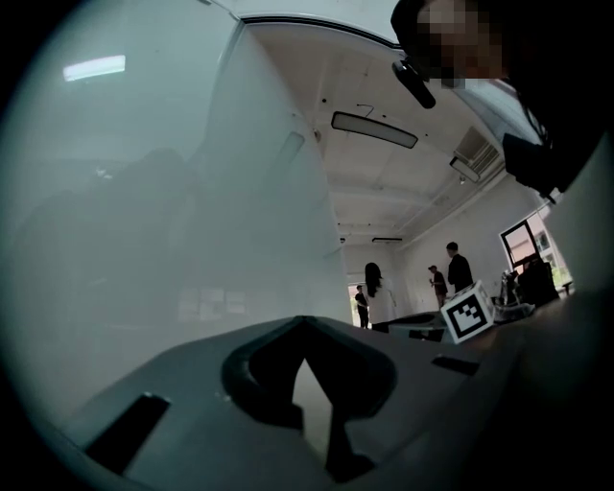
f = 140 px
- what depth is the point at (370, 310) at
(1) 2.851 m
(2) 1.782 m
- 2
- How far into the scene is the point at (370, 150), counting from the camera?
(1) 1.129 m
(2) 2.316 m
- 2
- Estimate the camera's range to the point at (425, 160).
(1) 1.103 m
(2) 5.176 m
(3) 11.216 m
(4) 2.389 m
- 4
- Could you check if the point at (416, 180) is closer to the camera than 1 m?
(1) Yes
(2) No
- 2
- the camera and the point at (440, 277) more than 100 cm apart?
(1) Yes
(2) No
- 1
